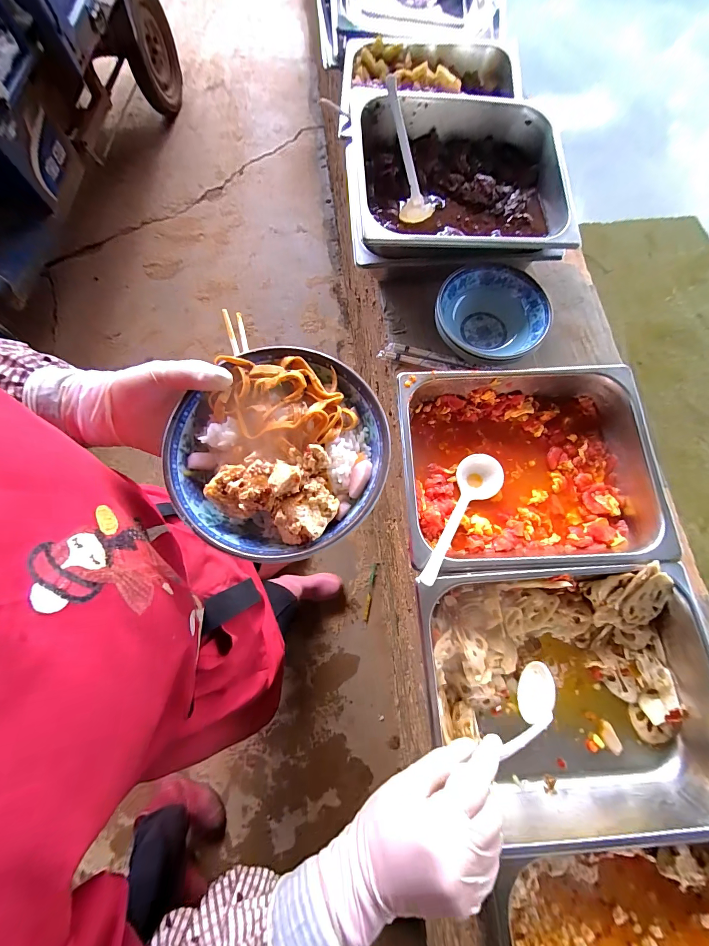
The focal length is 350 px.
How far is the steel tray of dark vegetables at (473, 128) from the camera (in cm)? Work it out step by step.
Edge pixels: (346, 178), (569, 178)
Actual span ≈ 33.7 cm
Span in pixels = 569 − 346 = 223 px
Depth = focal length × actual span / span in pixels = 350 × 33.7 / 223 = 52.9 cm
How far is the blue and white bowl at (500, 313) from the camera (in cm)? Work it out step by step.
Edge pixels: (434, 313), (552, 313)
Actual span ≈ 18.0 cm
Span in pixels = 552 − 434 = 118 px
Depth = focal length × actual span / span in pixels = 350 × 18.0 / 118 = 53.4 cm
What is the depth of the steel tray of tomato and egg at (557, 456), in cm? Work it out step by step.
Edge pixels: (403, 474), (661, 474)
Actual span ≈ 34.4 cm
Span in pixels = 661 − 403 = 258 px
Depth = focal length × actual span / span in pixels = 350 × 34.4 / 258 = 46.7 cm
